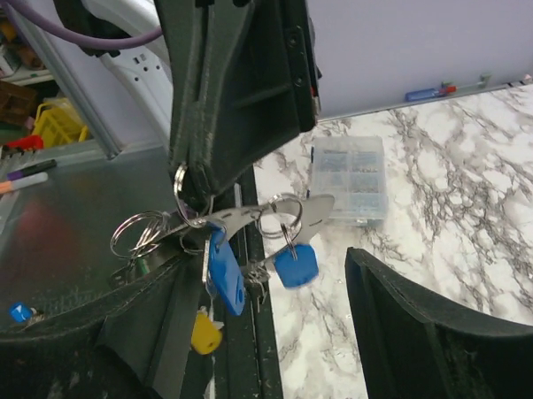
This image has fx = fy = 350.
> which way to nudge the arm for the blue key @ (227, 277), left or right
left
